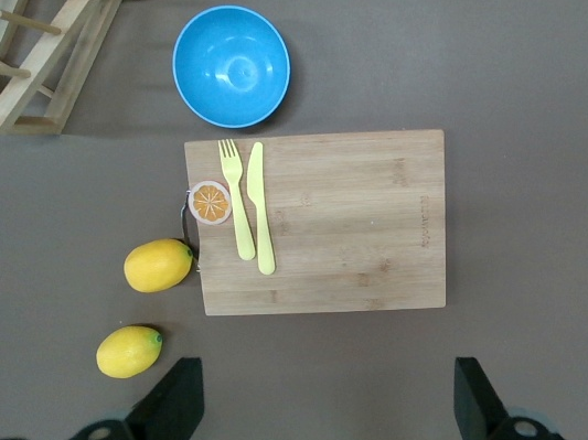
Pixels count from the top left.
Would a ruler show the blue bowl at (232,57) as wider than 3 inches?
Yes
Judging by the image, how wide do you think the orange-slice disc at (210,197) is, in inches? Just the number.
2.2
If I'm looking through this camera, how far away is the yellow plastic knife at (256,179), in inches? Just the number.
21.5
